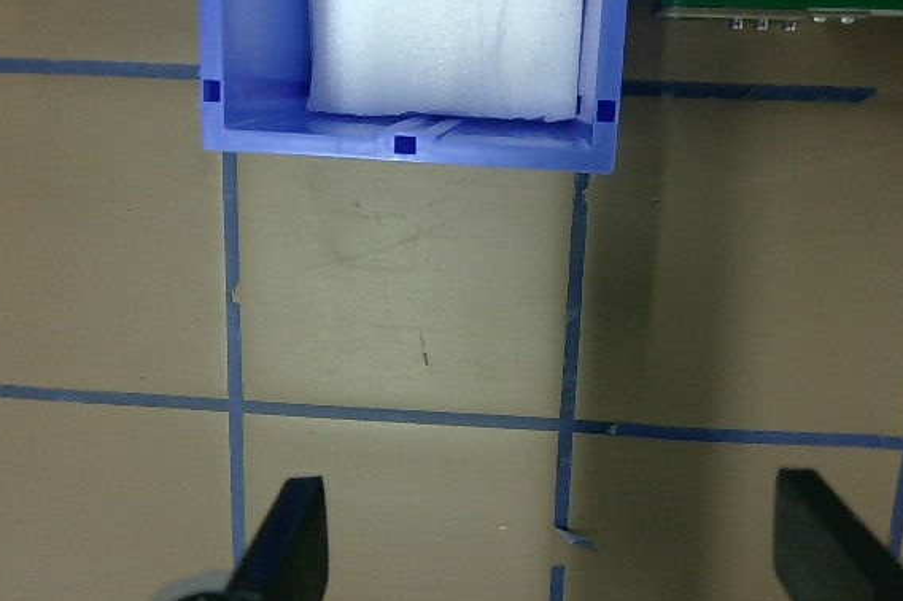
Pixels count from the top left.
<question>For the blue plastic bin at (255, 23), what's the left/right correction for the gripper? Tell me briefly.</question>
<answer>From here, 0.135 m left.</answer>
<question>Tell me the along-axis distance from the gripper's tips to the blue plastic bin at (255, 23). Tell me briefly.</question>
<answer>0.240 m.</answer>
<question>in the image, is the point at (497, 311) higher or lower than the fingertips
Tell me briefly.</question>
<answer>In the image, the point at (497, 311) appears higher than the fingertips.</answer>
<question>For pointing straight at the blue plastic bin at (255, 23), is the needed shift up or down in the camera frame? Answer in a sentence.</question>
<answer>That's a move up.</answer>
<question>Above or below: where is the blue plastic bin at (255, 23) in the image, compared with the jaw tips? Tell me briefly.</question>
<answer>In the image, the blue plastic bin at (255, 23) is above the jaw tips.</answer>
